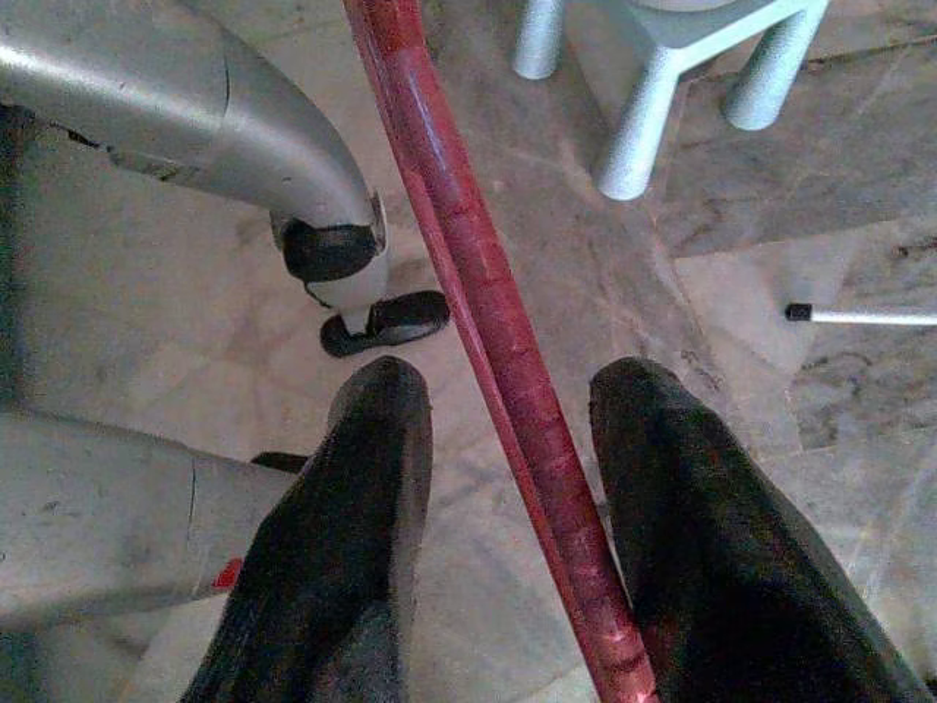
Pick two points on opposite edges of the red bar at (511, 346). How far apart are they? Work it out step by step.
True size ≈ 1.2 cm
Endpoints: (470, 361), (535, 338)
Apparent size = √((535 − 470)² + (361 − 338)²) = 69 px
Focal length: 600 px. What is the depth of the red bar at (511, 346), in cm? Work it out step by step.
Distance = focal length × true size / apparent size = 600 × 1.2 / 69 = 10.4 cm
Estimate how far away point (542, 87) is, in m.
0.965
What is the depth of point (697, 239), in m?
0.878
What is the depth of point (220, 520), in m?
0.328
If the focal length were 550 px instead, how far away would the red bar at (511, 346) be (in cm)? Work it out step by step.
Distance = focal length × true size / apparent size = 550 × 1.2 / 69 = 9.6 cm
